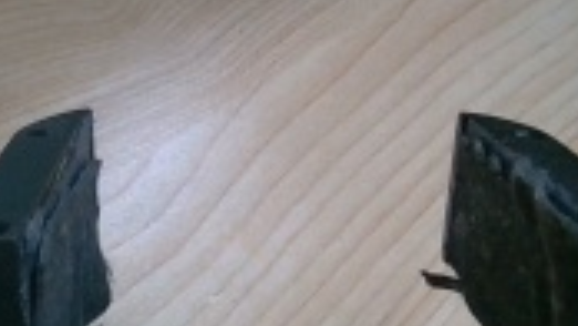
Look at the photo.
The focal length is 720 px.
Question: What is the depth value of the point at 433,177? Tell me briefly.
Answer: The camera is separated from the point at 433,177 by 21.3 centimetres.

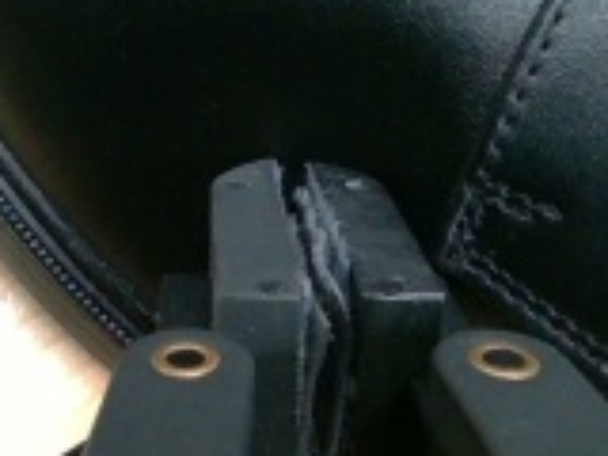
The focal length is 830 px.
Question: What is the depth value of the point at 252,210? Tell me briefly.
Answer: The camera is separated from the point at 252,210 by 9.4 centimetres.

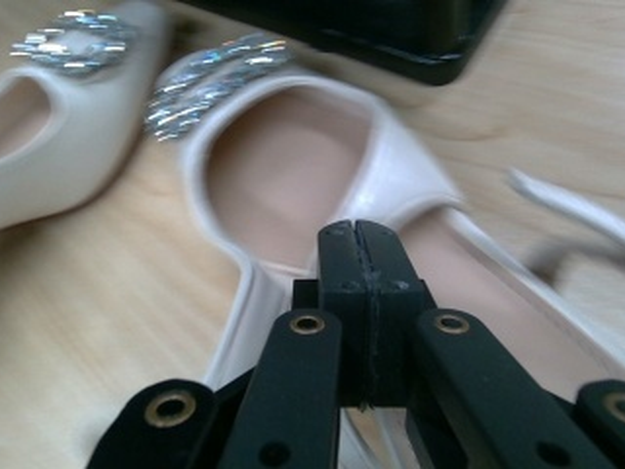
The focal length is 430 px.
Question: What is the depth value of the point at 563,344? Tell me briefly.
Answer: The camera is separated from the point at 563,344 by 13.2 centimetres.

